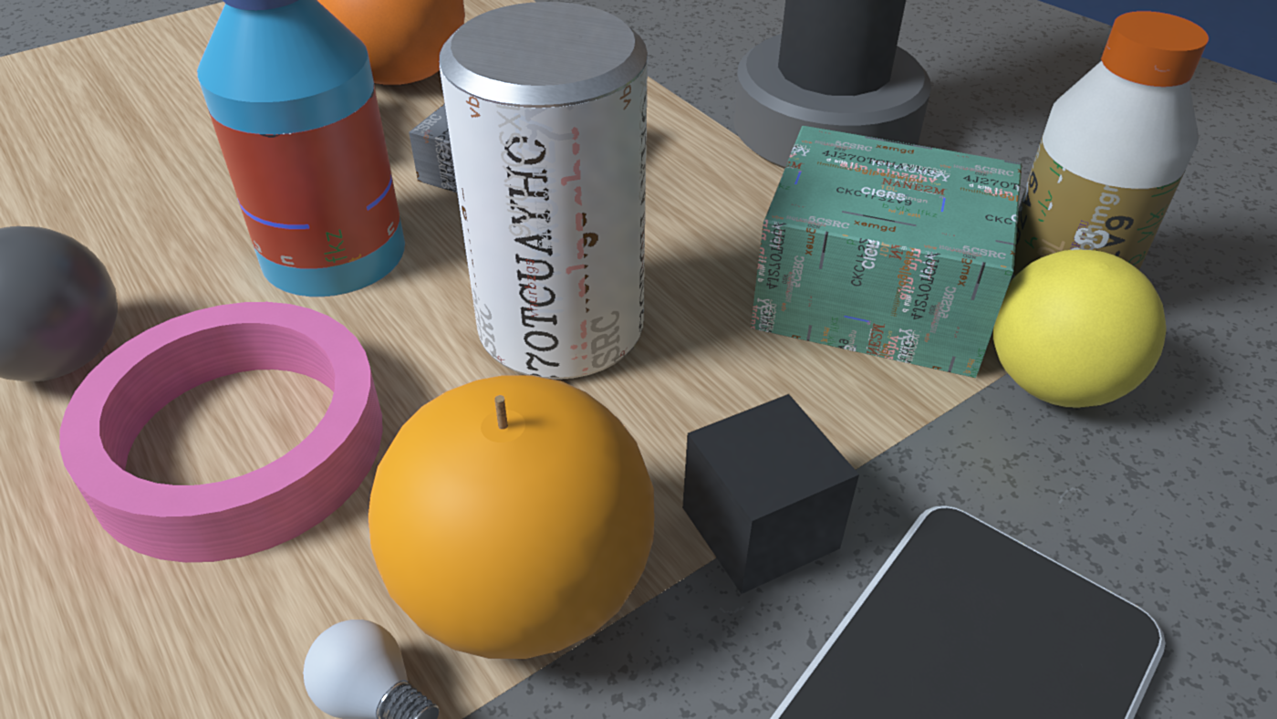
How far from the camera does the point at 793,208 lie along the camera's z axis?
1.183 ft

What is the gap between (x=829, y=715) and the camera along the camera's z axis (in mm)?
267

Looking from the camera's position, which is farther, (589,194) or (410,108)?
(410,108)

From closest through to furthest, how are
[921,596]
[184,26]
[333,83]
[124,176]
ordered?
[921,596]
[333,83]
[124,176]
[184,26]

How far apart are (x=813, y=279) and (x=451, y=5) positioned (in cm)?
26.2

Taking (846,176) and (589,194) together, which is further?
(846,176)

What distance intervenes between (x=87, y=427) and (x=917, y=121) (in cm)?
37.3

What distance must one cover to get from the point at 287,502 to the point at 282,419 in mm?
57

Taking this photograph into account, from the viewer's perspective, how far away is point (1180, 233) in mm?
442

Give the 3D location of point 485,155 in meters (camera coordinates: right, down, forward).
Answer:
(-0.048, -0.064, 0.304)

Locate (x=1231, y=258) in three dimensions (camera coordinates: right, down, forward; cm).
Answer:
(26.1, -4.4, 42.9)

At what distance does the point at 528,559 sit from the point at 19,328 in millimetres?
215

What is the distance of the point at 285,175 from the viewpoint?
364 mm

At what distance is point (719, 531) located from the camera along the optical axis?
0.996 ft

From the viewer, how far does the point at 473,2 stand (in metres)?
0.61

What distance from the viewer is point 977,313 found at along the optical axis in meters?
0.35

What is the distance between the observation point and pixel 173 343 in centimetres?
35.0

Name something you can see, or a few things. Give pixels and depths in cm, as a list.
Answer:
- block [767,491]: 28.5 cm
- ball [1080,328]: 32.6 cm
